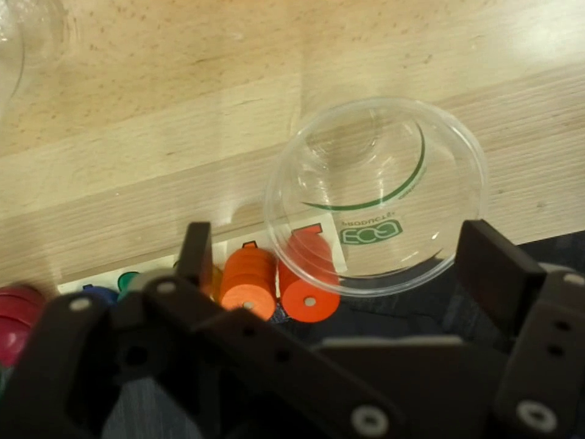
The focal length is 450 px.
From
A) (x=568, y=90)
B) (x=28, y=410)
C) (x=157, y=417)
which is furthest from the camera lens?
(x=157, y=417)

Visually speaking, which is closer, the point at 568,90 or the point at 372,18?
the point at 372,18

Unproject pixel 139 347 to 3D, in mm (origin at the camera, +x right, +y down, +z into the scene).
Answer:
(-38, 32, 110)

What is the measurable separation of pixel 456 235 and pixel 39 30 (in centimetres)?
31.1

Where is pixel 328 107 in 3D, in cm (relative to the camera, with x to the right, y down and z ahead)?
(2.2, -7.2, 28.9)

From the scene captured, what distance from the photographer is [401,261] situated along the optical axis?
36.0 cm

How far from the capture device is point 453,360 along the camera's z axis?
9.3cm

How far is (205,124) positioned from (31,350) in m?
0.224

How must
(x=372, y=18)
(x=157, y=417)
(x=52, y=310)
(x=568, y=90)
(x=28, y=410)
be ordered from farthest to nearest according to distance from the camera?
(x=157, y=417), (x=568, y=90), (x=372, y=18), (x=52, y=310), (x=28, y=410)

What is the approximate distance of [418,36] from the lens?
269mm

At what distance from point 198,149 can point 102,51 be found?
0.272 ft

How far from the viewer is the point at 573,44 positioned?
27.4 cm

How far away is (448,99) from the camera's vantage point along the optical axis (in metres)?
0.289

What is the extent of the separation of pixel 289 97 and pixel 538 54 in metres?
0.150

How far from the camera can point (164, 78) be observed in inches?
10.92

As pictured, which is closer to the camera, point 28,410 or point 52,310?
point 28,410

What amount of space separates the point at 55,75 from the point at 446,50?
0.241 meters

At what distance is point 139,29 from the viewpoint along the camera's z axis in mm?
263

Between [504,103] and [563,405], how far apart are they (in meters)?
0.258

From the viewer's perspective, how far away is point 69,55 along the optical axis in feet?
0.881

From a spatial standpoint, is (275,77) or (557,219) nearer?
(275,77)

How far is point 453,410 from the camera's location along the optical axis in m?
0.080

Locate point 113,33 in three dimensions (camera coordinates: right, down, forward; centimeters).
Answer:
(-10.8, -11.2, 26.3)
